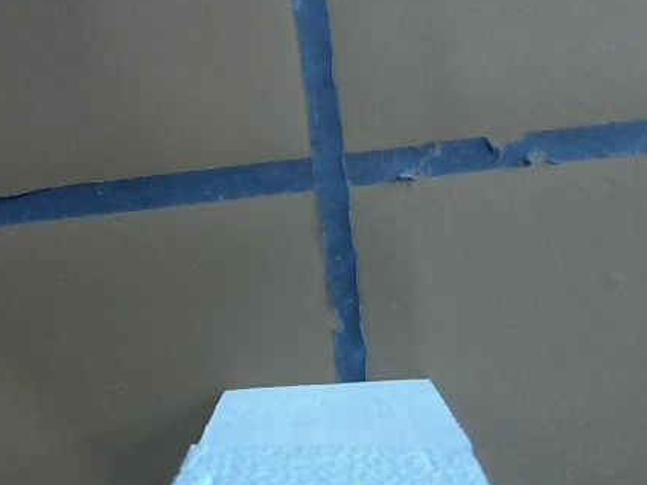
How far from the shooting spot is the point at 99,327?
0.690 feet

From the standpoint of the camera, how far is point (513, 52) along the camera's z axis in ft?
0.684

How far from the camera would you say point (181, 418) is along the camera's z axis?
212 mm

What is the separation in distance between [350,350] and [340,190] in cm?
4.8

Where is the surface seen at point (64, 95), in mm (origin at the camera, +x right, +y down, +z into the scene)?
(-77, -44, 207)

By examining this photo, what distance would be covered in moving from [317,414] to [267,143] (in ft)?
0.260

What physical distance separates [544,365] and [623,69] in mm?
90

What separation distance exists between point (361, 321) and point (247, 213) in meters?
0.047

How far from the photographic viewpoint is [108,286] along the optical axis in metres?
0.210

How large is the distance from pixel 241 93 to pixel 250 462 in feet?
0.351

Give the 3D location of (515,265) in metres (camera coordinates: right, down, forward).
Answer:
(0.057, 0.007, 0.211)

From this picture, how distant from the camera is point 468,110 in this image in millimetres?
209

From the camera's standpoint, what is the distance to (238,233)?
0.210 metres

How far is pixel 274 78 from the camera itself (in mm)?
208

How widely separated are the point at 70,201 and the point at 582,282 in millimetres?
153

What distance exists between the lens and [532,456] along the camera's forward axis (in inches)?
8.43

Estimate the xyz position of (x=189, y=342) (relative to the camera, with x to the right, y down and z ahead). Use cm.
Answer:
(-4.0, 3.0, 21.1)

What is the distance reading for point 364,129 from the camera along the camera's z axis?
0.209 meters
